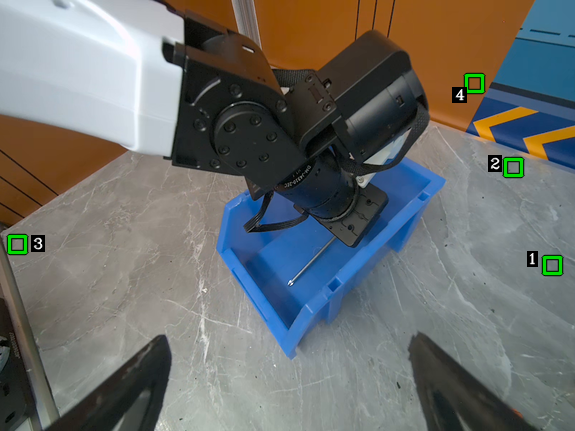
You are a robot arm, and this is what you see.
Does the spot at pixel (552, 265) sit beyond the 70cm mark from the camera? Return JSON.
{"estimate": false}
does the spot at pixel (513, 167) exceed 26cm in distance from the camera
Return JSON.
{"estimate": true}
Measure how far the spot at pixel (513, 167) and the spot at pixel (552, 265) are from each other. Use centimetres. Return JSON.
{"estimate_cm": 17.1}
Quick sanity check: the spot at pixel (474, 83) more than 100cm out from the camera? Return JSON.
{"estimate": false}
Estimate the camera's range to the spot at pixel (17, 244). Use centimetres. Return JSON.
{"estimate_cm": 44.4}
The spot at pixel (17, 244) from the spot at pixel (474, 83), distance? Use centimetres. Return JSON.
{"estimate_cm": 87.7}
